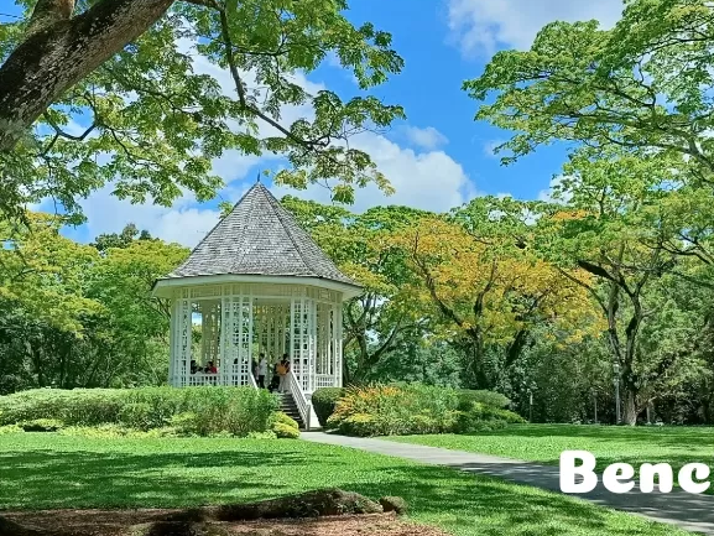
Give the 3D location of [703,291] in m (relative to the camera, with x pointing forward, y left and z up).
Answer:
(32.06, -12.95, -0.88)

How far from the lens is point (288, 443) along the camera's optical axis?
15.6 m

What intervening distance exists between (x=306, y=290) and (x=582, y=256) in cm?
787

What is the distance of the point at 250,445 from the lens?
15219 mm

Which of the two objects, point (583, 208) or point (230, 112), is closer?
point (230, 112)

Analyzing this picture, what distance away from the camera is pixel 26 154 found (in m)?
7.54

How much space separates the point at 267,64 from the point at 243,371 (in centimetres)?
1423

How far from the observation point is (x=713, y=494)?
337 inches

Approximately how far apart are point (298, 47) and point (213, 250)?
14804 mm

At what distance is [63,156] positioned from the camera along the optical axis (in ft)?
35.1

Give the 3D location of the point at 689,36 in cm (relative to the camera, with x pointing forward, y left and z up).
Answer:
(1339, -521, 362)

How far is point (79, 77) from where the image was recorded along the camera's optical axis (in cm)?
594

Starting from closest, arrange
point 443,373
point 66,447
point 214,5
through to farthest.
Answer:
point 214,5 → point 66,447 → point 443,373

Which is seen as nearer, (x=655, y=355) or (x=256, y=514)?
(x=256, y=514)

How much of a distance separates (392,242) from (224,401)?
12.0m

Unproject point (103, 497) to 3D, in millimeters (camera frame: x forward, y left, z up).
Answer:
(8162, 2349, -2123)

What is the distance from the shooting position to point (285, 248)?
23.4m

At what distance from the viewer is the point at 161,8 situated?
5.99m

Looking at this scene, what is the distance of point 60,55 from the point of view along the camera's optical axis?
5.75 meters

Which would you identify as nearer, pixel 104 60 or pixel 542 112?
pixel 104 60

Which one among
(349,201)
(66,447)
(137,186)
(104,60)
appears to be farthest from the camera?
(66,447)

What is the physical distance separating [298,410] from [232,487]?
1316 centimetres

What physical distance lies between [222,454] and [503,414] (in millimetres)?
9897
